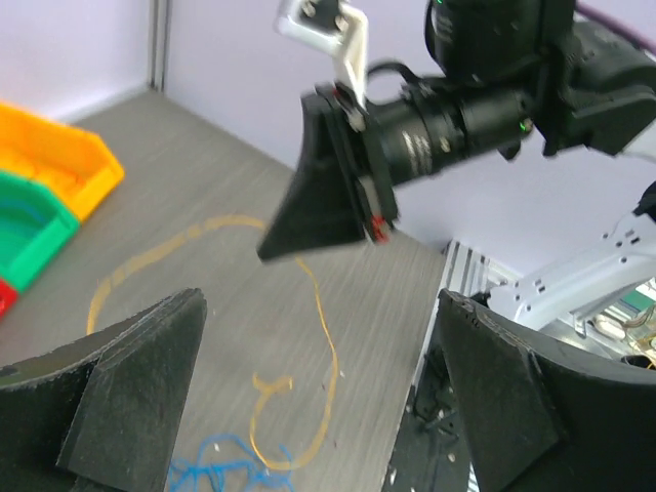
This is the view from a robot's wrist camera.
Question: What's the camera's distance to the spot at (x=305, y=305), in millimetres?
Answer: 605 millimetres.

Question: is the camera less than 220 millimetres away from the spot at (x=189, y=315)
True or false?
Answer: True.

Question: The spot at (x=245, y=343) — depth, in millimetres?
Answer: 531 millimetres.

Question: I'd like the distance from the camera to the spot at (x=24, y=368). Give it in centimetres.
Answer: 7.5 centimetres.

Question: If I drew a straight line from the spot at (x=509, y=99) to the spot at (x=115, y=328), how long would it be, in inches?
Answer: 9.9 inches.

